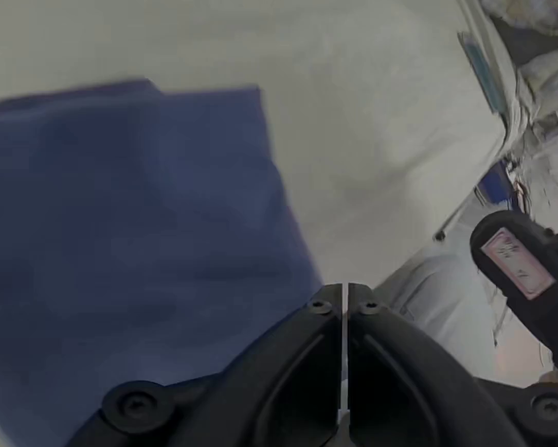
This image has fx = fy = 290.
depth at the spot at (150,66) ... 0.172 m
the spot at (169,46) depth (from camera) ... 0.177 m
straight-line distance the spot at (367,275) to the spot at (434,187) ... 0.131 m
